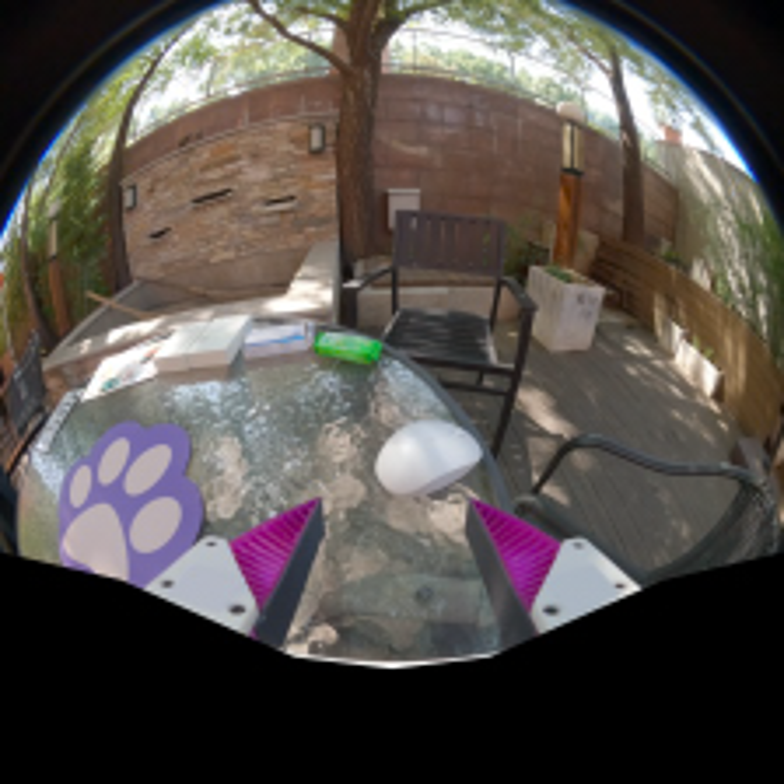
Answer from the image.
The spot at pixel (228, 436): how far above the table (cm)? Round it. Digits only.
0

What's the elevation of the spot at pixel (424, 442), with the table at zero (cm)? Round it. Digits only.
4

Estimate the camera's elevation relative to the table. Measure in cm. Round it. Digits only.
22

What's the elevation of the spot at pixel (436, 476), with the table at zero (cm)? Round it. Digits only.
2

